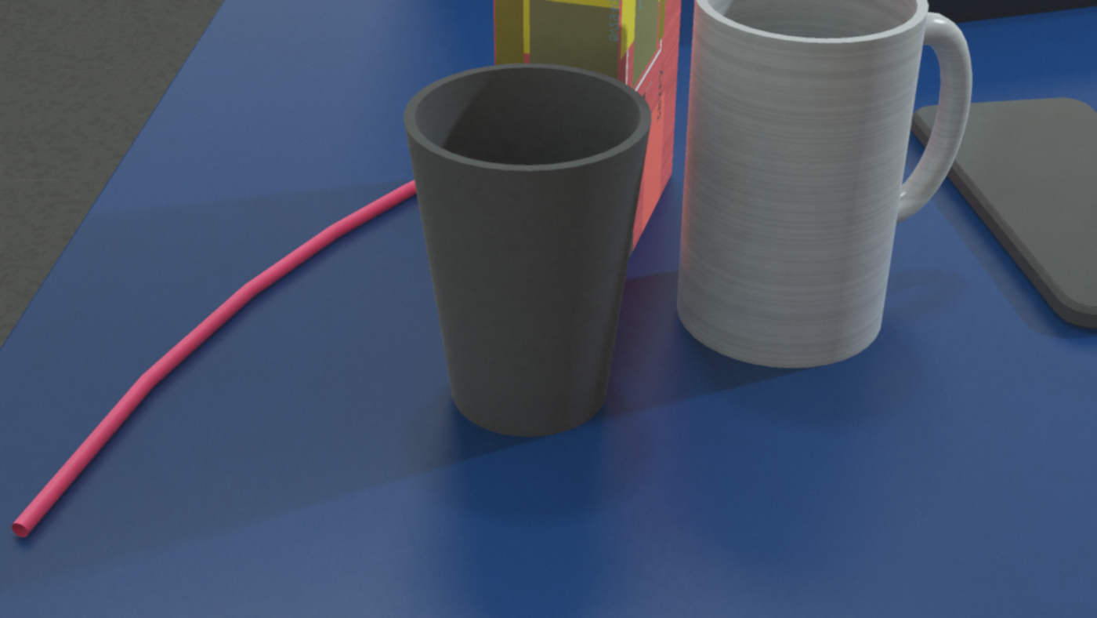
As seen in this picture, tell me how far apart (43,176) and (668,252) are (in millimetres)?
1517

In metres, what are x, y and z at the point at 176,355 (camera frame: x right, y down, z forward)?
(-0.116, 0.015, 0.463)

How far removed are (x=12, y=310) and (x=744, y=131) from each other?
1345mm

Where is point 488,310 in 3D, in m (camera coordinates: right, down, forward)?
(-0.016, 0.001, 0.409)

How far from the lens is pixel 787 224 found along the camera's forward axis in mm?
438

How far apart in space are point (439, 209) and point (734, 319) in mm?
113

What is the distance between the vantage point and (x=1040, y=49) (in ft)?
2.228

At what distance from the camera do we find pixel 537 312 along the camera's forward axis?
1.334 feet

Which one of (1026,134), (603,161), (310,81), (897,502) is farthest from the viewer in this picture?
(310,81)

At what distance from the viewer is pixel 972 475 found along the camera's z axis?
0.421 metres

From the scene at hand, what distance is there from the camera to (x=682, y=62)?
665 millimetres

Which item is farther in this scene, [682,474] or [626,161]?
[682,474]

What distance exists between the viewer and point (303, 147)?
59.3 centimetres

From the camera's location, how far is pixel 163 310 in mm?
493

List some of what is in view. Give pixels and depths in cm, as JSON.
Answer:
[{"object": "phone", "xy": [1034, 191], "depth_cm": 54.6}, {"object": "mug", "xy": [806, 169], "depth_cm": 42.8}]

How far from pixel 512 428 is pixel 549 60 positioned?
0.378 feet

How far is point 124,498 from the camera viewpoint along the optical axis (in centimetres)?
41.2

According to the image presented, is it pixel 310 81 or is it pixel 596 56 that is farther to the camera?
pixel 310 81
